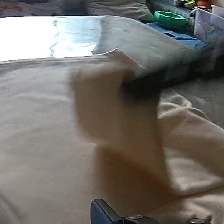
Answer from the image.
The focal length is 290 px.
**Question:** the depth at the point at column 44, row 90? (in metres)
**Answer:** About 0.314 metres.

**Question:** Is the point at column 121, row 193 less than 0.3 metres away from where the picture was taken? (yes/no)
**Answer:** Yes.

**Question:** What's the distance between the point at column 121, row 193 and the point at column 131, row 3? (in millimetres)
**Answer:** About 2312 millimetres.

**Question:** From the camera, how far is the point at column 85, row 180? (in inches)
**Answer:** About 8.1 inches.

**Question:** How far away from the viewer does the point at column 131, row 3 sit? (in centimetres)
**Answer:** About 228.9 centimetres.

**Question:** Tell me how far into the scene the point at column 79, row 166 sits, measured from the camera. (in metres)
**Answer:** About 0.218 metres.

